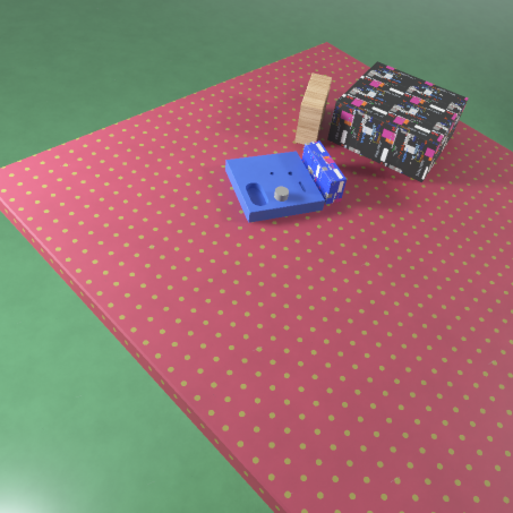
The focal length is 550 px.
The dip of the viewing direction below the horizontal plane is 49 deg.
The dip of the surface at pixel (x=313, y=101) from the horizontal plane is 2 deg.
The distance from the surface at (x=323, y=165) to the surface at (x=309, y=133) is 9.4 centimetres.
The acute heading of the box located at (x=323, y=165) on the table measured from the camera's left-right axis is 69 deg.
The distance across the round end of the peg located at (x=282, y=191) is 1.7 centimetres.
